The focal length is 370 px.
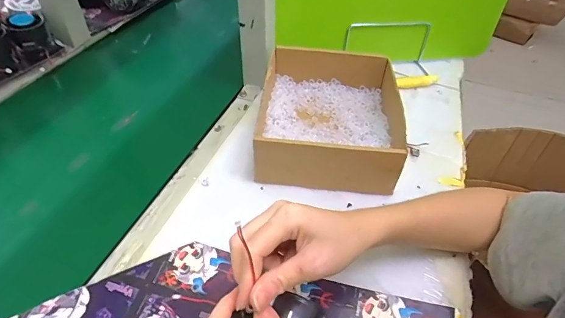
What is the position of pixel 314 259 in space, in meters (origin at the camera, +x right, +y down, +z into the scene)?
(0.023, 0.071, 0.259)

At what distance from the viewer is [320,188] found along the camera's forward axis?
1.421 feet

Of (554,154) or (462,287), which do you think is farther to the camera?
(554,154)

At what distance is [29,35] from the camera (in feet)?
1.98

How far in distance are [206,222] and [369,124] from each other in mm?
251

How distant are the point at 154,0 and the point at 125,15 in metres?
0.09

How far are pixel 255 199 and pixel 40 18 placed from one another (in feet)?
1.59

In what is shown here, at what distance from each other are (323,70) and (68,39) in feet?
1.46

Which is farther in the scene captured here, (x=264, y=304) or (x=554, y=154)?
(x=554, y=154)

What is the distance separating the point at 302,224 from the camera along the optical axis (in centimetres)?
26.2

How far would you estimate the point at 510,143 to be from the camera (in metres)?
0.86

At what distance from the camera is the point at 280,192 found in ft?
1.42

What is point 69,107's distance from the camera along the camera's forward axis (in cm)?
70.8

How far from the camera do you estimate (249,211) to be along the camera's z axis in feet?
1.37

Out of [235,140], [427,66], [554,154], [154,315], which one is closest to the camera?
[154,315]

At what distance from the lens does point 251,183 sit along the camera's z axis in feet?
1.44

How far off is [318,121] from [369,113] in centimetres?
7.5

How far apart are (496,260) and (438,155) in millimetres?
174

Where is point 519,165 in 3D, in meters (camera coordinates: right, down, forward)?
(0.604, 0.016, 0.904)

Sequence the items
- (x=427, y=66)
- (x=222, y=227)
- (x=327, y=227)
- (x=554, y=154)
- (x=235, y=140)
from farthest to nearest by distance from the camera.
1. (x=554, y=154)
2. (x=427, y=66)
3. (x=235, y=140)
4. (x=222, y=227)
5. (x=327, y=227)

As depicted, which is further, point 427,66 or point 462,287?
point 427,66

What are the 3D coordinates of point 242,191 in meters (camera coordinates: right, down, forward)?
(-0.047, 0.038, 0.432)

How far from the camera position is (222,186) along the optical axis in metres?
0.43
